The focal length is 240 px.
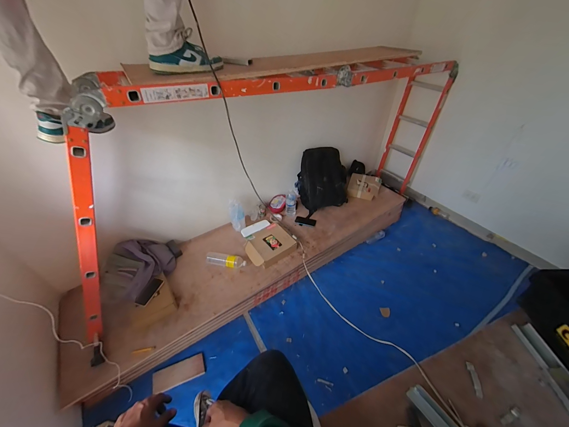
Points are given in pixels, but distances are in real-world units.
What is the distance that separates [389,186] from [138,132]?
6.819 ft

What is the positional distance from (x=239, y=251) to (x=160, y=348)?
64.7 centimetres

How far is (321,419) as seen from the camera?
631 millimetres

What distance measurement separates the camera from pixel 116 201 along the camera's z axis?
1.332 m

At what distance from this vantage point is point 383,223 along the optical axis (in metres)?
2.006

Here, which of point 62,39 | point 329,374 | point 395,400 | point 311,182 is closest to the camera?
point 395,400

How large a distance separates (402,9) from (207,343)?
8.106ft

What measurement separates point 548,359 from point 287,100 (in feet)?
5.893

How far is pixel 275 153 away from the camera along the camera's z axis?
6.382 ft

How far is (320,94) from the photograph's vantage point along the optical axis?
76.03 inches

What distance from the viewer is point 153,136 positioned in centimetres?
124.4

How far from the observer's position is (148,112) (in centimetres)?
115.1

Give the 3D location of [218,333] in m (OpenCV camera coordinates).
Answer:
(-0.393, 0.709, 1.416)

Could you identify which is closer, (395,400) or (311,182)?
(395,400)

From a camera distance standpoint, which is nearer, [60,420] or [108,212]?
[60,420]

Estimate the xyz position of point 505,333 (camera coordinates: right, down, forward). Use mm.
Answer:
(649, 351, 701)

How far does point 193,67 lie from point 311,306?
1409 mm

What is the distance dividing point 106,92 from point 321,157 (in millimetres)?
1445

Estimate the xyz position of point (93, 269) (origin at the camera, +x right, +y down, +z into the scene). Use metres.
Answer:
(-0.805, 0.237, 1.006)

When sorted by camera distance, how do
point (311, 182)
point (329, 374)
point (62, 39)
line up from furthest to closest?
point (311, 182) → point (329, 374) → point (62, 39)

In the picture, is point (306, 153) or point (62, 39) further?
point (306, 153)

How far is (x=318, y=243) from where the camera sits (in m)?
1.709

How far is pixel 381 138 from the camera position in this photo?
2.278 metres
